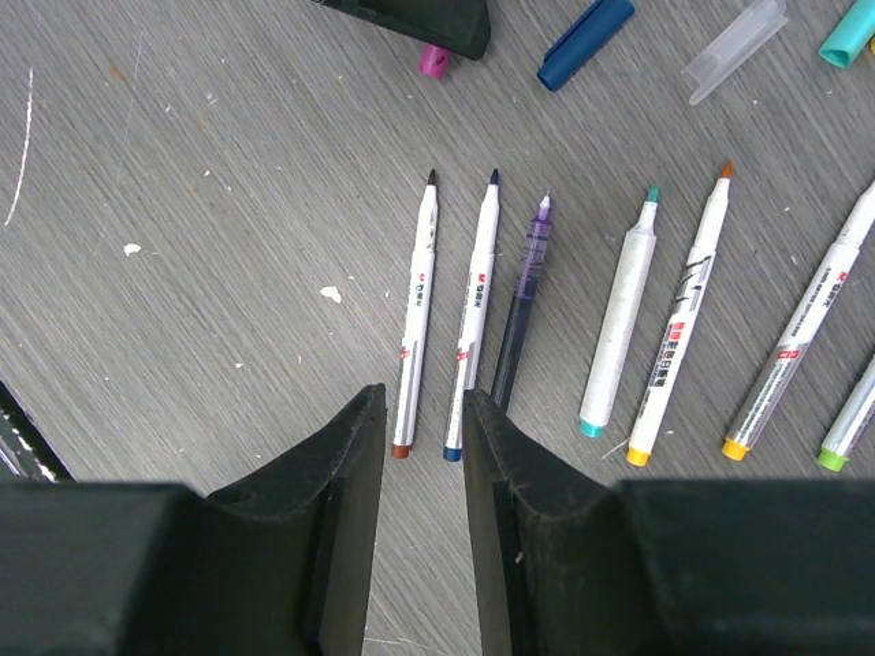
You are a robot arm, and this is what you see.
Input: How far ahead of your fingertips is the pink cap at x=435, y=58, counting only the way the gripper faces? Tell me briefly.
Output: Approximately 14.9 centimeters.
Input: Is the white marker at x=700, y=260 left or right of the gripper, and by how much? Tell me briefly.
Output: It comes to 11.5 centimeters right.
Input: From the fingertips, how far forward (along the gripper axis) is the white marker at x=700, y=260? Tell me briefly.
Output: It's 8.4 centimeters.
Input: Say the depth of the pen at x=748, y=424. Tell me briefly.
Output: About 23.3 centimeters from the camera.
Input: Please check if the fingers are aligned to the blue cap at x=596, y=34 within 4 centimeters. Reply YES or NO.
Output: NO
Input: Can you see if the pen at x=748, y=424 is left of the fingertips? Reply YES or NO.
Output: NO
Input: By how much, and which way, is the pink cap at x=435, y=58 off to the side of the gripper? Tell me briefly.
Output: 0.4 centimeters right, roughly.
